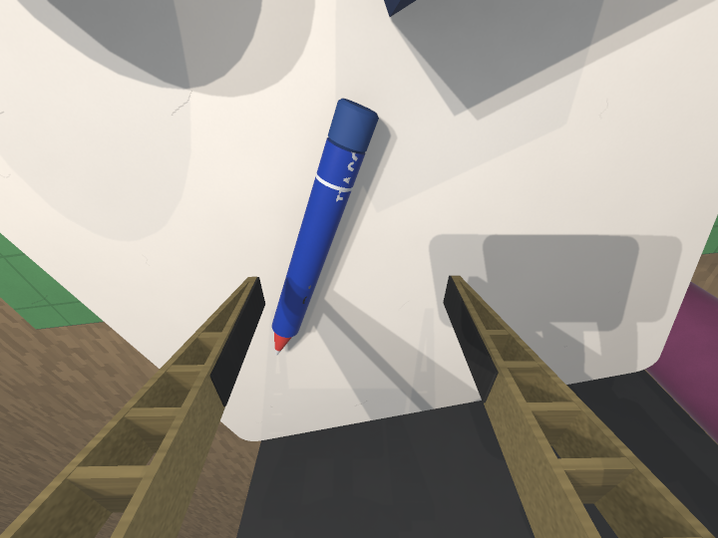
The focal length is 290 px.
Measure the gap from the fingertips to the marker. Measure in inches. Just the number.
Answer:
1.2
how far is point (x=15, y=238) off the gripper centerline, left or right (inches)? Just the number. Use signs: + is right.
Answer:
-5.5
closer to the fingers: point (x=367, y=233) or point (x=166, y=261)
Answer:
point (x=367, y=233)
